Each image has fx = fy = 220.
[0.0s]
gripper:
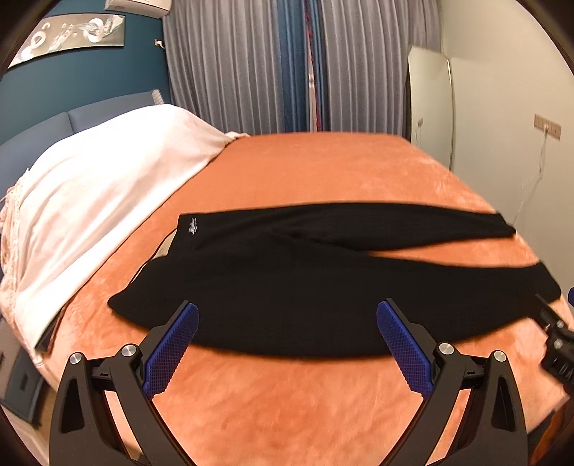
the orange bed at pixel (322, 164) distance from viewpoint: 83.8 centimetres.
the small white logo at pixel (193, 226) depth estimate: 50.7 centimetres.
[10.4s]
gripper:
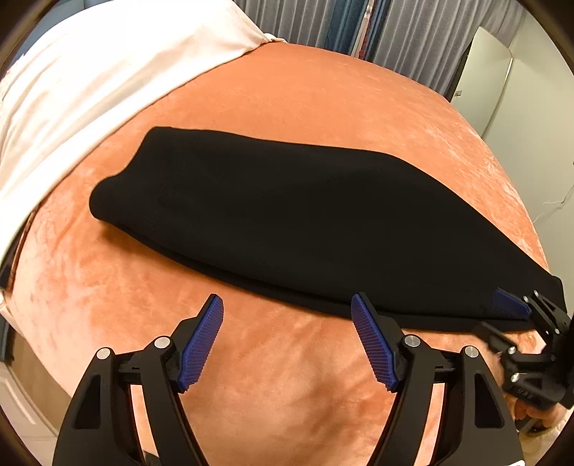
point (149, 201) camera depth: 19.1 centimetres.
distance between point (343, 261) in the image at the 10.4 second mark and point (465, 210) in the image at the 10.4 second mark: 25.8 centimetres.
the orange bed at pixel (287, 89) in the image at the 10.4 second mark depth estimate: 44.7 centimetres.
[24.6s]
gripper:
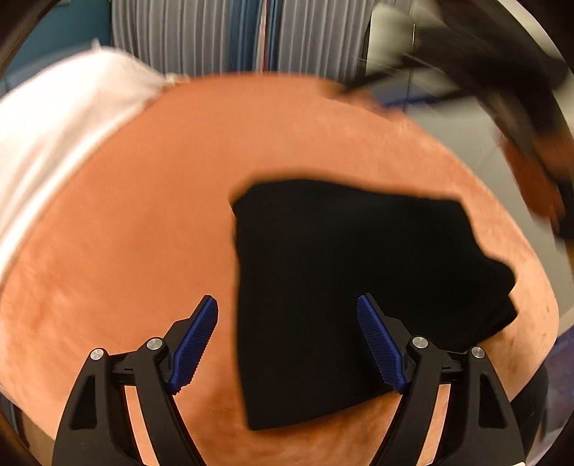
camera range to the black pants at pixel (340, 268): 21.1 centimetres.
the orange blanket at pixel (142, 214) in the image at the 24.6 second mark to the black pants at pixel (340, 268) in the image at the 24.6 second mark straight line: 26.3 centimetres.
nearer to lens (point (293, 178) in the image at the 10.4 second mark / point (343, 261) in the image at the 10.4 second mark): Point (343, 261) in the image at the 10.4 second mark.
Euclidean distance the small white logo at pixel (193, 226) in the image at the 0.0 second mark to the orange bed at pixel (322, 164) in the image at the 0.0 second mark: 56.2 centimetres.
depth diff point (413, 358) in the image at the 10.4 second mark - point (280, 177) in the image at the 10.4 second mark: -17.6 centimetres.
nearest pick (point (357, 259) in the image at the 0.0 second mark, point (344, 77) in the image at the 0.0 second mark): Point (357, 259) in the image at the 0.0 second mark.
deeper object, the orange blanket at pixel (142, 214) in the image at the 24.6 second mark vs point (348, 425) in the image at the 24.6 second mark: The orange blanket at pixel (142, 214) in the image at the 24.6 second mark.
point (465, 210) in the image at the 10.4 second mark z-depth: 27.3 centimetres.
